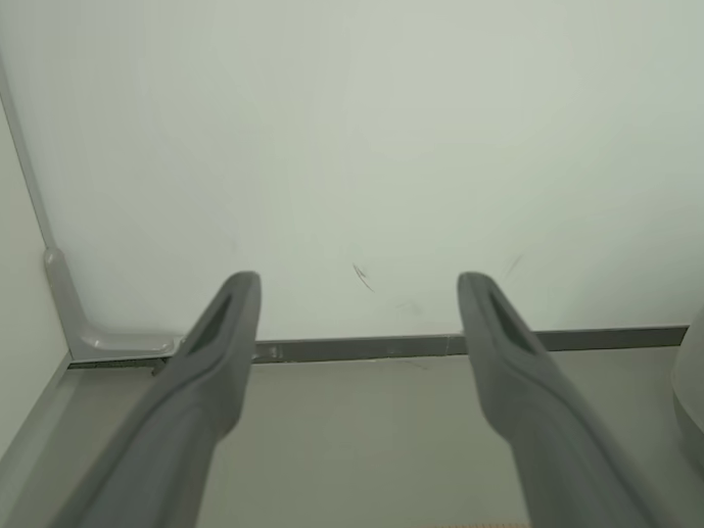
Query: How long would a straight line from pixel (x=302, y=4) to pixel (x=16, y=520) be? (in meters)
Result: A string stretched from pixel (x=302, y=4) to pixel (x=16, y=520) would measure 0.783m.
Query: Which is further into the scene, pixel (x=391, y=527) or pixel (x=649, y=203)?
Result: Of pixel (x=391, y=527) and pixel (x=649, y=203), the one with the larger depth is pixel (x=649, y=203).
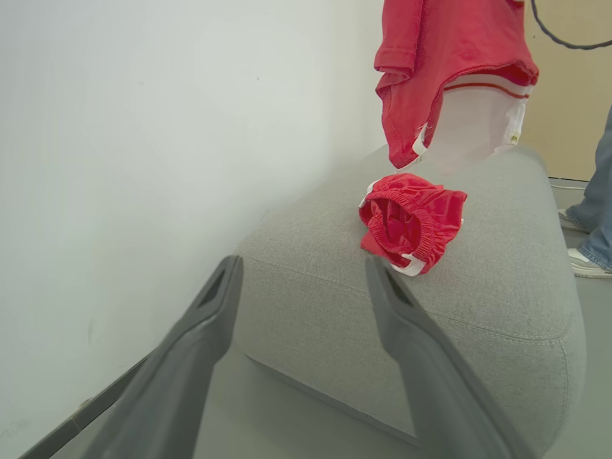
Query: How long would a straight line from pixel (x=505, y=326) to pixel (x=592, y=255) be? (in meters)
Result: A string stretched from pixel (x=505, y=326) to pixel (x=592, y=255) would measure 0.887m.
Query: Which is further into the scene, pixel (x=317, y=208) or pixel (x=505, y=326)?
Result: Of pixel (x=317, y=208) and pixel (x=505, y=326), the one with the larger depth is pixel (x=317, y=208).
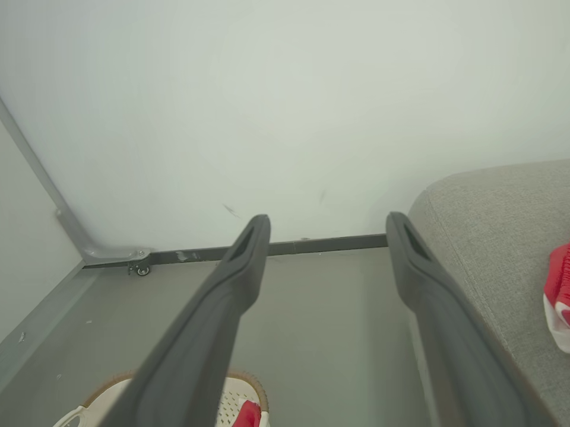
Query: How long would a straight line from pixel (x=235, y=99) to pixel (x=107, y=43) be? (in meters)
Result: A string stretched from pixel (x=235, y=99) to pixel (x=107, y=43) would measure 0.297m.
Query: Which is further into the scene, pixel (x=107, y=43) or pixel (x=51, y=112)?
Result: Of pixel (x=107, y=43) and pixel (x=51, y=112), the one with the larger depth is pixel (x=51, y=112).
